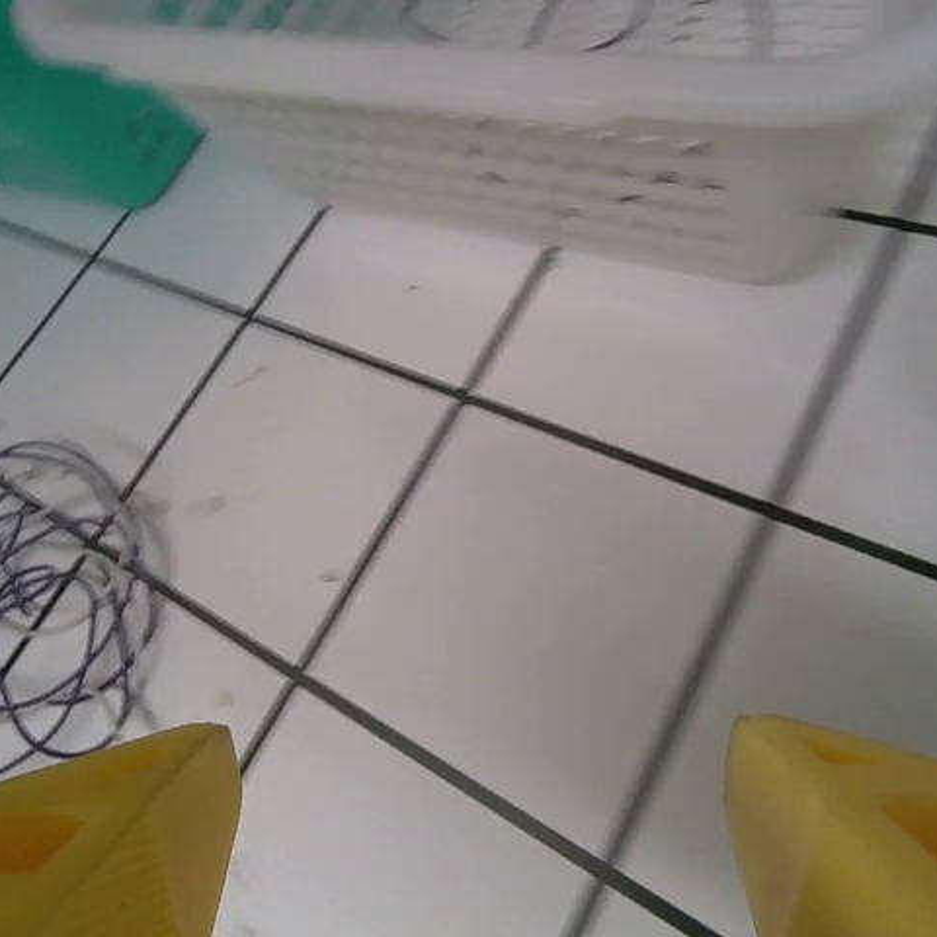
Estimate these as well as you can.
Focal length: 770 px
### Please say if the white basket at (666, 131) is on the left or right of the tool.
right

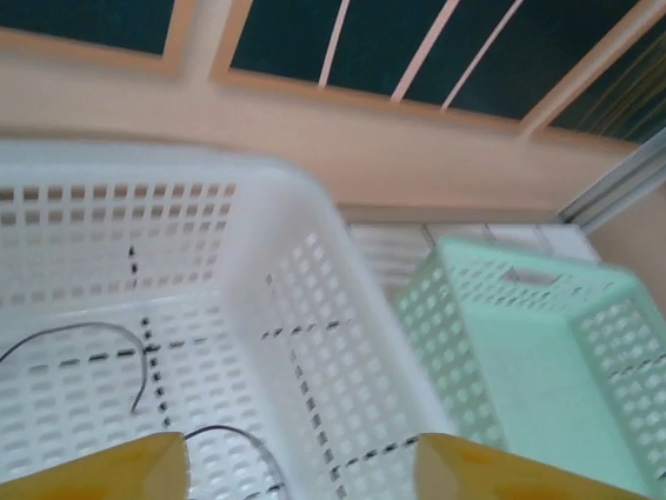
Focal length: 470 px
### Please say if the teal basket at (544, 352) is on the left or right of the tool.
right

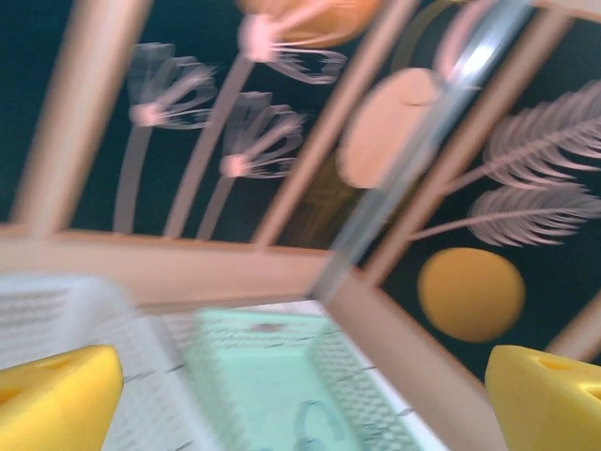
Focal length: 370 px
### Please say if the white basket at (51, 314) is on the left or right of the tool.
left

